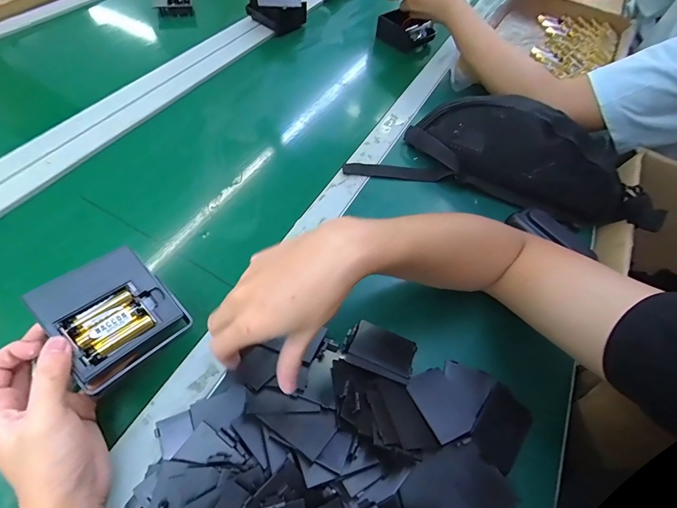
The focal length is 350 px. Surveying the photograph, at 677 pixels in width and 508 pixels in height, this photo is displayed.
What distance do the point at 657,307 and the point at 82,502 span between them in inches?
16.17

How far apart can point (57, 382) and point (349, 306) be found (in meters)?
0.24

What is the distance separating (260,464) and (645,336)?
11.40 inches

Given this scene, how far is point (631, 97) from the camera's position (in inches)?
19.03

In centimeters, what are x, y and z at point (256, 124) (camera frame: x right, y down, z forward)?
(-12.9, -20.3, 54.5)

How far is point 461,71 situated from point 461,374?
527 mm

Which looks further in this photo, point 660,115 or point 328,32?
point 328,32

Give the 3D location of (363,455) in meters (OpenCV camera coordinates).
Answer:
(0.019, 0.161, 0.282)

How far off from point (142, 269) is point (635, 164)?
2.169ft

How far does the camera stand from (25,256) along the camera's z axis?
0.48 metres

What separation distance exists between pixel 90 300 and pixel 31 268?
1.007 feet

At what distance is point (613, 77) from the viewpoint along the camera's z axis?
50.0cm

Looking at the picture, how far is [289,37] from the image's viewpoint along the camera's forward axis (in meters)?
0.72

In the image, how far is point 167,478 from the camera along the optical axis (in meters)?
0.25

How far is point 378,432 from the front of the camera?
281mm

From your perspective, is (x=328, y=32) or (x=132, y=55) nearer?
(x=328, y=32)

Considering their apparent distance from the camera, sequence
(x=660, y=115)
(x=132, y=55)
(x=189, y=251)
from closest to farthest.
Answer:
(x=189, y=251)
(x=660, y=115)
(x=132, y=55)

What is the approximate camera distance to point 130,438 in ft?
0.95

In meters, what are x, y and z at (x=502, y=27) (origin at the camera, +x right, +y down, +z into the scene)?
(0.378, -0.526, 0.823)

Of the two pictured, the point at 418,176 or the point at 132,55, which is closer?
the point at 418,176

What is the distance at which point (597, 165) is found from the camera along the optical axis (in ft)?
1.44

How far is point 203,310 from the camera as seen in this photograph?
38.3 cm

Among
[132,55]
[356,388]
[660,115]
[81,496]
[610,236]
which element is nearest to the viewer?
[81,496]
